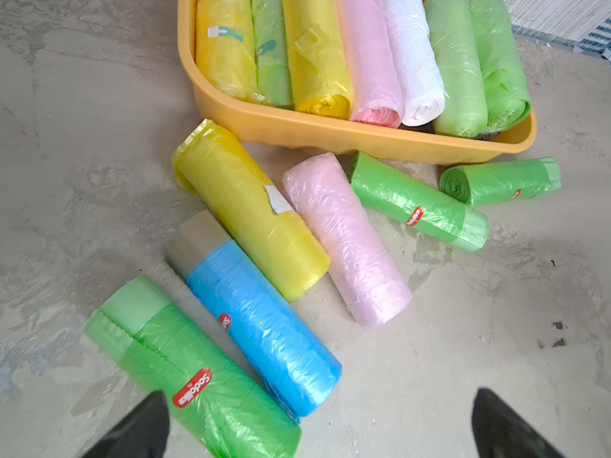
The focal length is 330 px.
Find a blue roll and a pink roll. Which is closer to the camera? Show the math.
Blue roll: at (260, 328), depth ≈ 21.6 cm
Pink roll: at (345, 240), depth ≈ 25.7 cm
Depths: 21.6 < 25.7
Closer to the camera: blue roll
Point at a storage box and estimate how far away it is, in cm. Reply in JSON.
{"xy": [326, 133], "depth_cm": 25.8}
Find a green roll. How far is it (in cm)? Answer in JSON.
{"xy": [198, 388], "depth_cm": 19.4}
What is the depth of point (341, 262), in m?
0.258
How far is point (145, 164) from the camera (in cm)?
26.4
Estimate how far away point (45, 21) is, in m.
0.274
